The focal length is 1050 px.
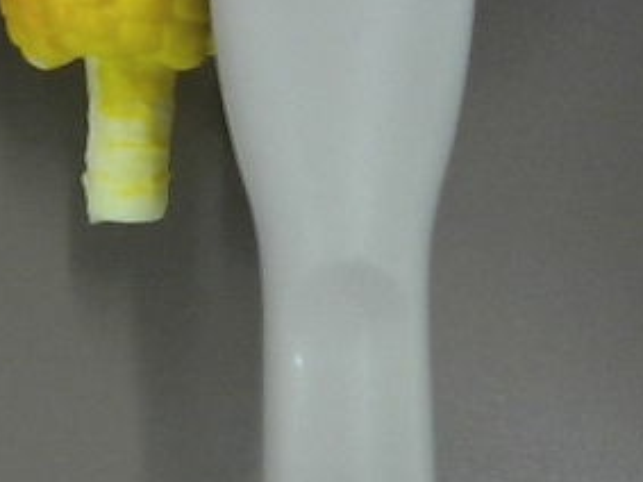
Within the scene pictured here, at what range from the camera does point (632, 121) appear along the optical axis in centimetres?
22.5

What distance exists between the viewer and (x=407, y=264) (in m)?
0.144

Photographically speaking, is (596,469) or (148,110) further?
(596,469)

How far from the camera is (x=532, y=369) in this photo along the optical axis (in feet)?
0.778

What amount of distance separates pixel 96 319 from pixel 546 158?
0.339ft

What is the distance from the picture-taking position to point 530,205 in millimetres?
229

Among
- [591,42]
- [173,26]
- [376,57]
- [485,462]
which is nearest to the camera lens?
[376,57]

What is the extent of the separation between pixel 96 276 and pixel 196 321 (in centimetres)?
2.4

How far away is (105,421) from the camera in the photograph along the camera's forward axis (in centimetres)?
23.6

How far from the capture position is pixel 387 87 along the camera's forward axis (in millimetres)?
139

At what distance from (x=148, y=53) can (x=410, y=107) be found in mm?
58

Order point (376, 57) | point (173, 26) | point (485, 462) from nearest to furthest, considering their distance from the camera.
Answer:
point (376, 57) < point (173, 26) < point (485, 462)

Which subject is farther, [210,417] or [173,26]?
[210,417]

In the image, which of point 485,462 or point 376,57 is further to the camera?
point 485,462

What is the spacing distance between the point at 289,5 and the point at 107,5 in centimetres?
4.6

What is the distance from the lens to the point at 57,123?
8.66 inches

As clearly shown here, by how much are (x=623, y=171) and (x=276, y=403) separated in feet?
0.375

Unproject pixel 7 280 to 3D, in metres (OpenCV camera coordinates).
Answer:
(-0.069, 0.009, 0.227)

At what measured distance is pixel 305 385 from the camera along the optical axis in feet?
0.469

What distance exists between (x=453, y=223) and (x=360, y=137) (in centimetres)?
9.3

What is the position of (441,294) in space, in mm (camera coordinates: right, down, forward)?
(26, 12, 232)

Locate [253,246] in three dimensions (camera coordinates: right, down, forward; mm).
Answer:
(-15, 1, 228)

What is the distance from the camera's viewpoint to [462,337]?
0.235 metres
